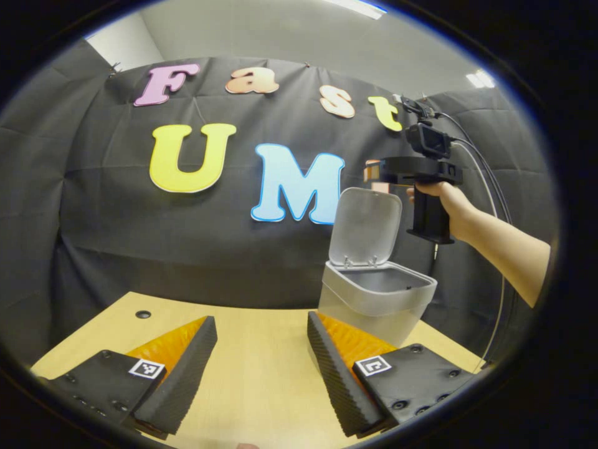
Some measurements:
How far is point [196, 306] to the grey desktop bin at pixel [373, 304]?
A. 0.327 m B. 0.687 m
B. 0.687 m
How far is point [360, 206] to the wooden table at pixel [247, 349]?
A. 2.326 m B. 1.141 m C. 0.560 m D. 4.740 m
C. 0.560 m
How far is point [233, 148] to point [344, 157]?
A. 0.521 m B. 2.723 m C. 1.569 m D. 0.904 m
A. 0.521 m
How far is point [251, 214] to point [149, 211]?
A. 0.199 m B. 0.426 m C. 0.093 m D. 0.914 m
B. 0.426 m
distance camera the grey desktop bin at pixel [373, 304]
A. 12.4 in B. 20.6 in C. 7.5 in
A. 12.4 in
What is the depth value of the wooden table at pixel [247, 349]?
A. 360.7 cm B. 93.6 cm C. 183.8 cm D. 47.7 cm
D. 47.7 cm
